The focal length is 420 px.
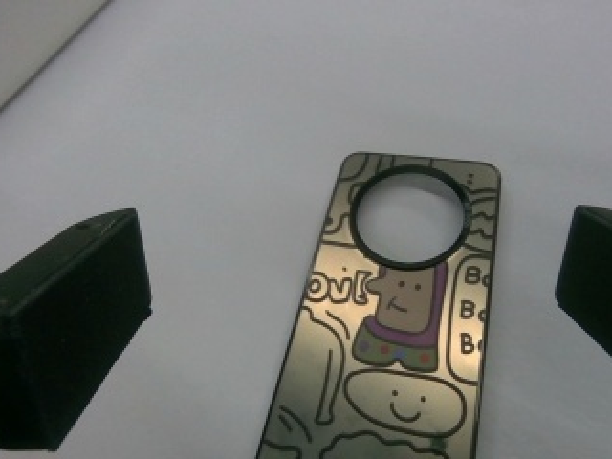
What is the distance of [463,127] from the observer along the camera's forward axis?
220mm

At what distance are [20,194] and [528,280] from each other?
1.002 ft

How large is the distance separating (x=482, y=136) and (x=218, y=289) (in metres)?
0.157

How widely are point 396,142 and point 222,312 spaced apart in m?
0.128

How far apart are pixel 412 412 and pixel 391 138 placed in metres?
0.140

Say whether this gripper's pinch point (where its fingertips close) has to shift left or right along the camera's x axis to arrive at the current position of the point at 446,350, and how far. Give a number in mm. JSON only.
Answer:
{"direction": "right", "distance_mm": 41}

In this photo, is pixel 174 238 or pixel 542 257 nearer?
pixel 542 257

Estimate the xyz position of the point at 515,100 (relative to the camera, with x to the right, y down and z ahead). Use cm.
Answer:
(11.4, -7.0, 22.0)

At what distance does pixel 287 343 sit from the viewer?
177mm

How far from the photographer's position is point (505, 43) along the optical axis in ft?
0.794

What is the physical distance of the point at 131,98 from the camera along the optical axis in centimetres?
30.1

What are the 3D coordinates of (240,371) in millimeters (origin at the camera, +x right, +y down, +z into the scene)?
(-29, 63, 185)

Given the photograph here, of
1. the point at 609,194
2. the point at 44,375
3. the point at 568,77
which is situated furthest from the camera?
the point at 568,77

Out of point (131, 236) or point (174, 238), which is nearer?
point (131, 236)

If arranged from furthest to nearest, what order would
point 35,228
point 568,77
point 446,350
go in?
point 35,228, point 568,77, point 446,350

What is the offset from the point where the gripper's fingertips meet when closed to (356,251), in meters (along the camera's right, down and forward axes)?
(0.010, 0.004, 0.077)

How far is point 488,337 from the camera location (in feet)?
0.547

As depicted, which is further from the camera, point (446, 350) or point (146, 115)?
point (146, 115)

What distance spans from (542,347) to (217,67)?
0.261 meters

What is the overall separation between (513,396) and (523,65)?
0.180 metres

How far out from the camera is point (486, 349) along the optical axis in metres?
0.165

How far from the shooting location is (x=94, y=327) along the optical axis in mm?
70

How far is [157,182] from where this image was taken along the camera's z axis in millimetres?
255

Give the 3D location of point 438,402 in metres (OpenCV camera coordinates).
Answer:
(0.049, 0.064, 0.151)

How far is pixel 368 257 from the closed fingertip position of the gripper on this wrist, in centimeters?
7.5

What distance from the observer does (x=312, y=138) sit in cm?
24.2

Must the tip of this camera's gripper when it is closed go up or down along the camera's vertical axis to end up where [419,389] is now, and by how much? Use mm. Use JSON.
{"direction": "down", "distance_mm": 54}
